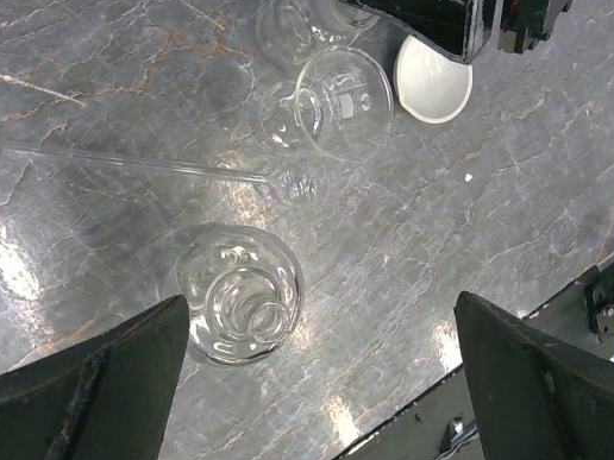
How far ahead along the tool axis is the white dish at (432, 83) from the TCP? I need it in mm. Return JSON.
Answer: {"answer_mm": 215}
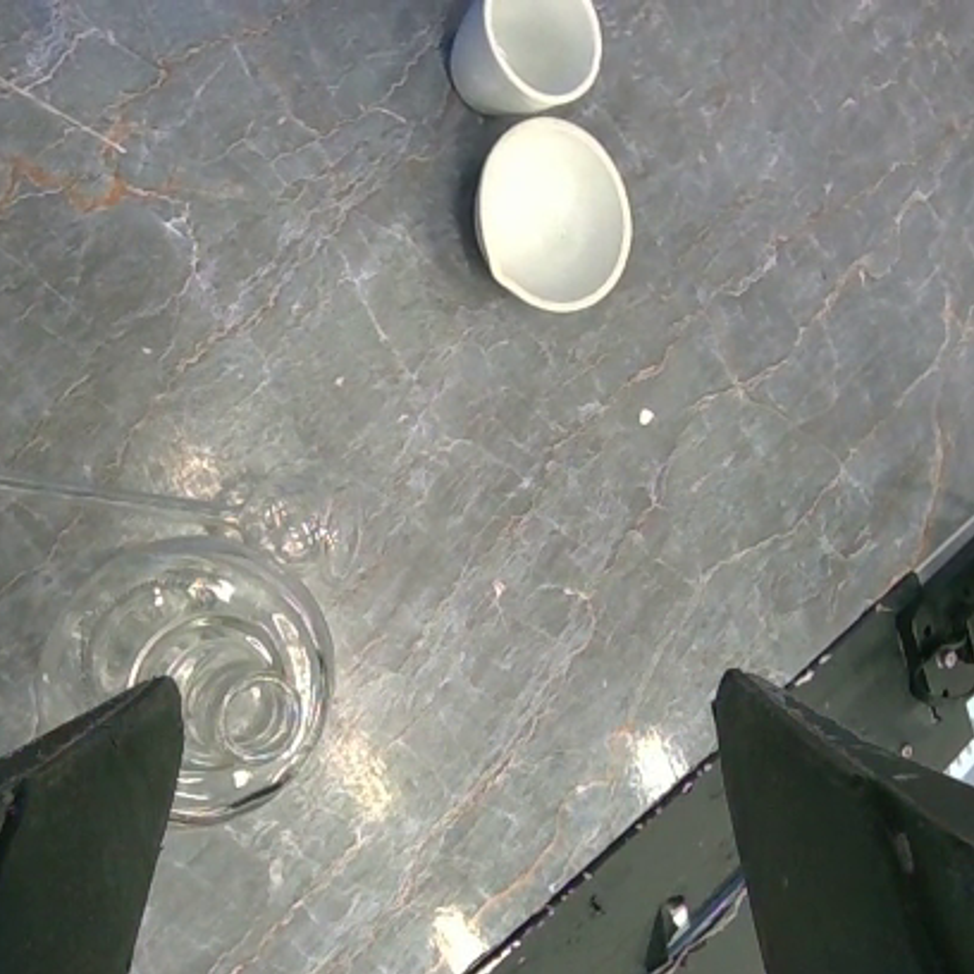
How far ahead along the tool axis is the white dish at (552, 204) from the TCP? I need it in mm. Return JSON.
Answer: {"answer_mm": 234}
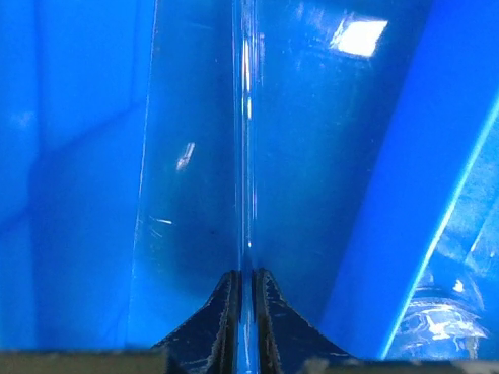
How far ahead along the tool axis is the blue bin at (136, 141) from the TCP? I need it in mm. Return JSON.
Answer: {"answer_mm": 26}
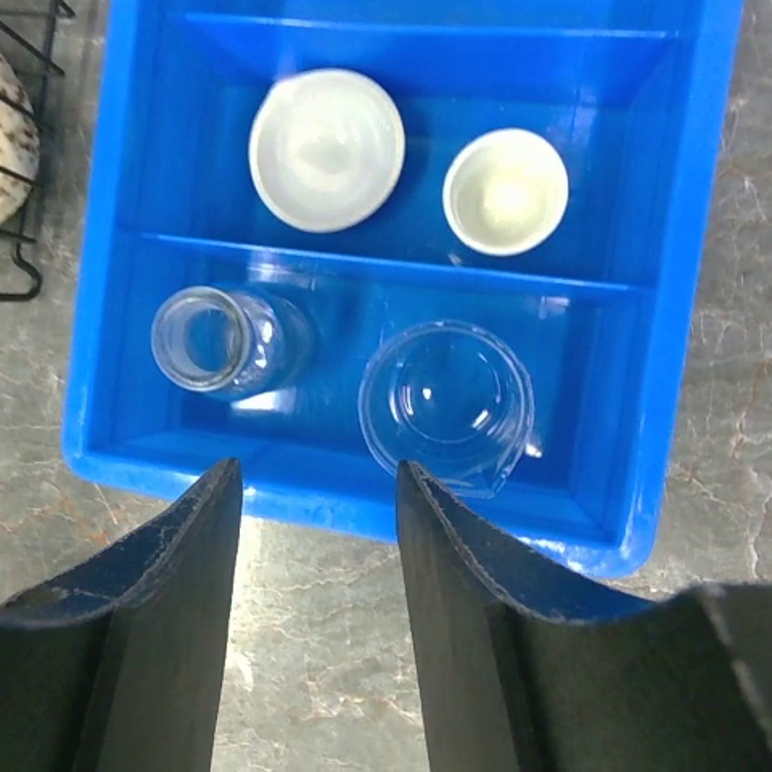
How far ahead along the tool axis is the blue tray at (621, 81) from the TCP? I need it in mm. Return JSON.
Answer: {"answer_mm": 163}
